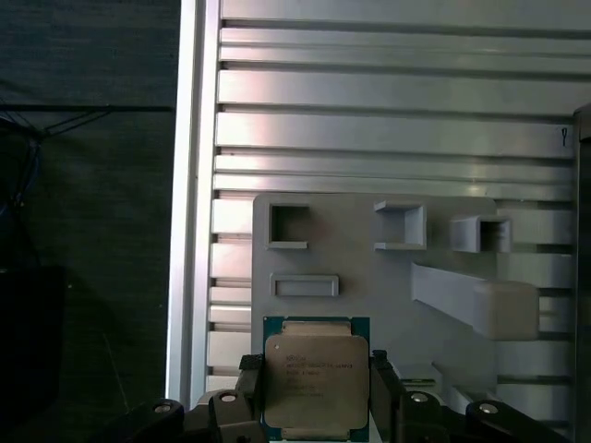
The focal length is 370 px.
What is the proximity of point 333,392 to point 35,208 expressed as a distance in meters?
1.364

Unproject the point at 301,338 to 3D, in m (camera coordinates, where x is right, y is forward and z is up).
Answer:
(0.003, 0.152, -0.047)

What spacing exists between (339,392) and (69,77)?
4.714ft

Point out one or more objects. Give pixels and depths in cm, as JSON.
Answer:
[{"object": "cpu", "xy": [314, 378], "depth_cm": 15.0}]

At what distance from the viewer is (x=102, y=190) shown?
1.199 m

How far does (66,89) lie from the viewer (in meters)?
1.219

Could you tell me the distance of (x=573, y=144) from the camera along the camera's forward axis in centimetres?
32.9

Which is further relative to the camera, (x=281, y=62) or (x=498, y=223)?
(x=281, y=62)

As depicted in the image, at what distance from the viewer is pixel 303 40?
0.339 metres

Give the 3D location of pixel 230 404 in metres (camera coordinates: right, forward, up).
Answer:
(-0.018, 0.105, -0.052)

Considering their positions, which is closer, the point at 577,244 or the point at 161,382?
the point at 577,244

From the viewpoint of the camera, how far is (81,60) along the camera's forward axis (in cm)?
122.2

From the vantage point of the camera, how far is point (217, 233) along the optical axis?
13.25 inches

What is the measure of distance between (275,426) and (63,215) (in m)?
1.291

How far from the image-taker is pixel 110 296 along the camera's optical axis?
1178 mm

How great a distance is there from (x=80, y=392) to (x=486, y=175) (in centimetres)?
132.7

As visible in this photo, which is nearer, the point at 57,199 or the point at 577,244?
the point at 577,244

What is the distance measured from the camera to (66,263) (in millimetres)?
1184
